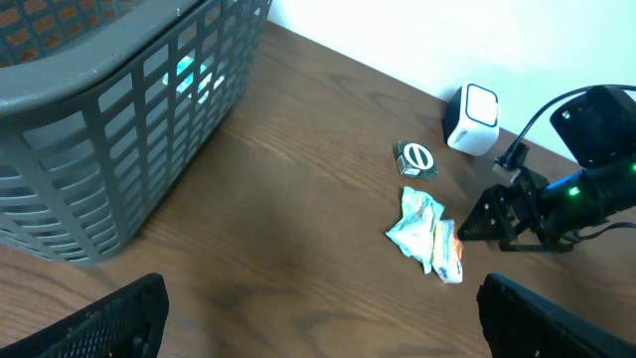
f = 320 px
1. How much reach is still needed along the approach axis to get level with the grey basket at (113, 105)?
0.105 m.
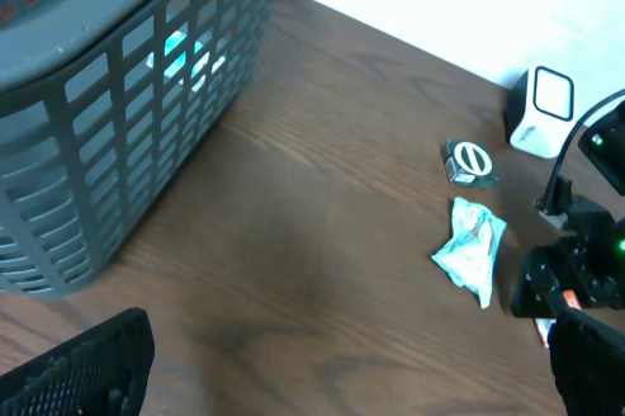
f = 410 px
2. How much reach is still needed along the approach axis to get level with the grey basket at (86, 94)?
0.108 m.
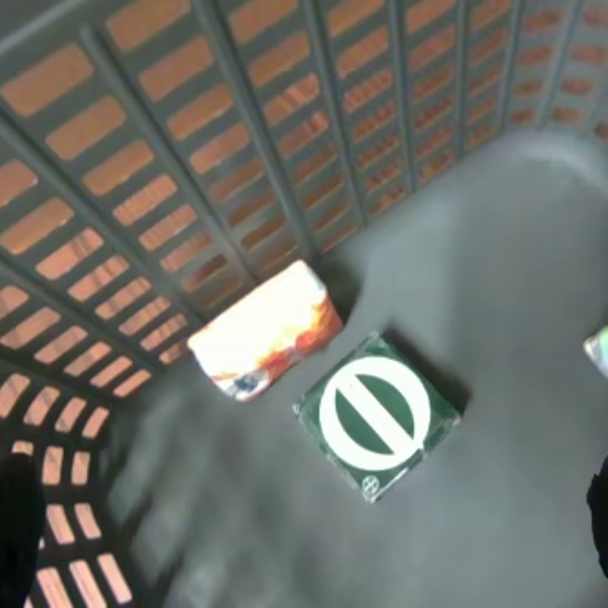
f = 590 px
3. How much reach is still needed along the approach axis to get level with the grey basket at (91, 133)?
0.127 m.
